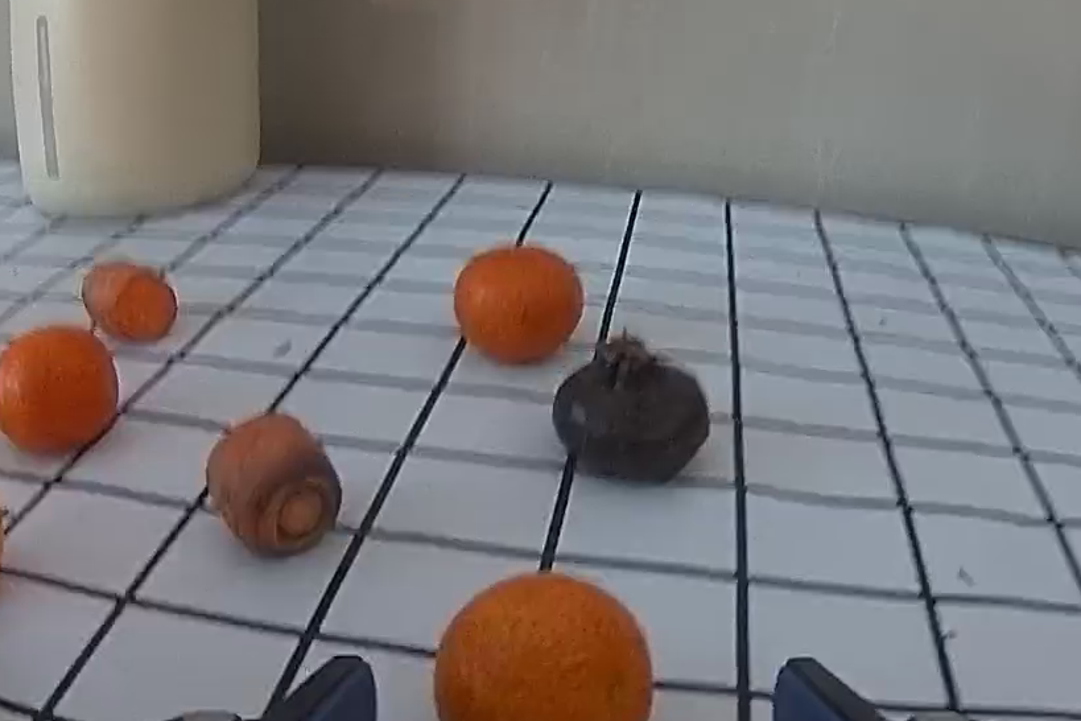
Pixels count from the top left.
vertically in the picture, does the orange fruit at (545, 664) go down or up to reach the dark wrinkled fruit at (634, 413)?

Up.

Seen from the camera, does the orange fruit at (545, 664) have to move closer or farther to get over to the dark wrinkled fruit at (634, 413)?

Farther.

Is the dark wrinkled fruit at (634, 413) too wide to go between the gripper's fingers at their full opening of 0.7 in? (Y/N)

Y.

